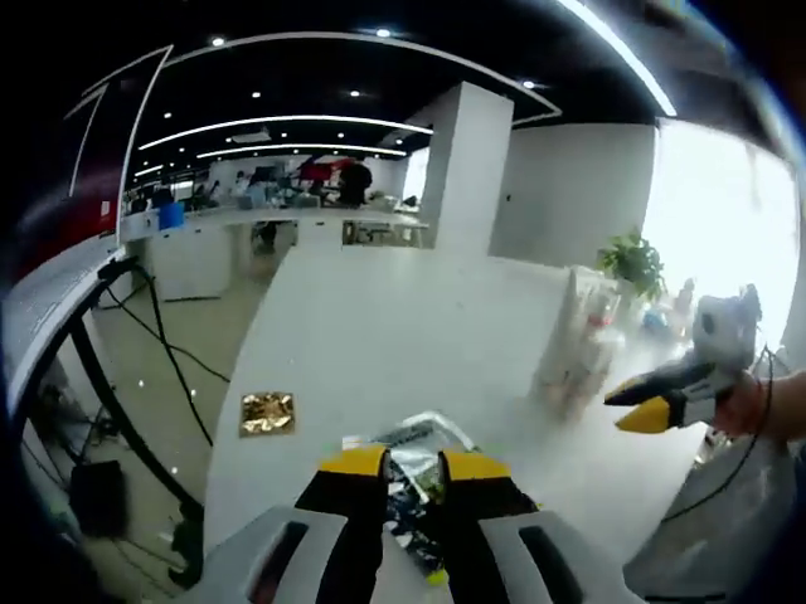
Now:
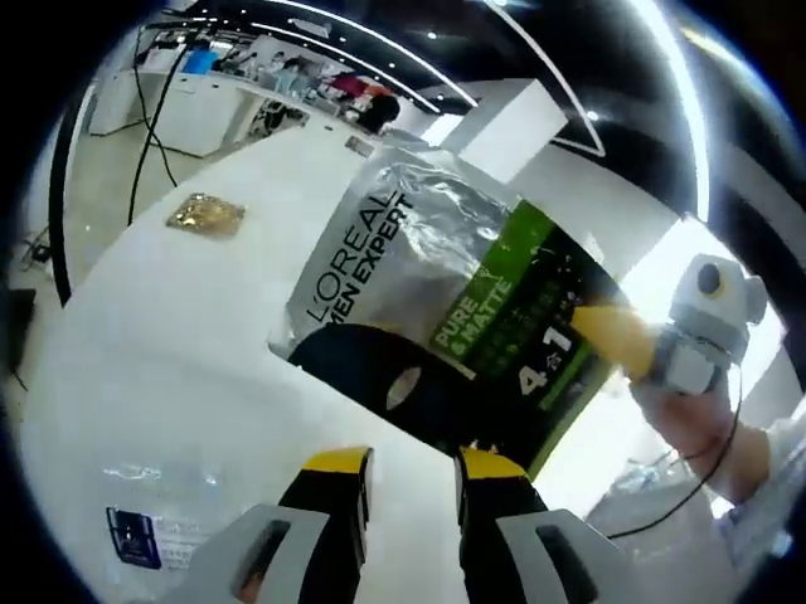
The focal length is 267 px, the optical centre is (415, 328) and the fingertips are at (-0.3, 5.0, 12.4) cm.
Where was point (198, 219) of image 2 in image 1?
[261, 422]
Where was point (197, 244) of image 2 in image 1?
[270, 446]
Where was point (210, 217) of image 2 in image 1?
[269, 416]
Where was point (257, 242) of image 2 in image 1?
[314, 424]
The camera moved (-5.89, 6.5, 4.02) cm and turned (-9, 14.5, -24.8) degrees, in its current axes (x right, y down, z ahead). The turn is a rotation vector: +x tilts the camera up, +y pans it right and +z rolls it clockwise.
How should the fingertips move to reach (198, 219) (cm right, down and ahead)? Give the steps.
Same point in image 1: (261, 422)
Lens distortion: too large to triangulate
Depth ≈ 14.6 cm
Right of the camera ≈ -17.3 cm
Down from the camera ≈ -8.7 cm
Offset = (right, down, depth) − fingertips = (-17.3, -8.7, 14.6) − (-0.3, 5.0, 12.4) = (-17.0, -13.7, 2.2) cm
Is that point where the fingertips would close? no
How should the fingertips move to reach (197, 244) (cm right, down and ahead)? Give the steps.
Same point in image 1: (270, 446)
Lens distortion: too large to triangulate
Depth ≈ 13.4 cm
Right of the camera ≈ -15.4 cm
Down from the camera ≈ -5.9 cm
Offset = (right, down, depth) − fingertips = (-15.4, -5.9, 13.4) − (-0.3, 5.0, 12.4) = (-15.1, -10.9, 1.0) cm
Is that point where the fingertips would close? no
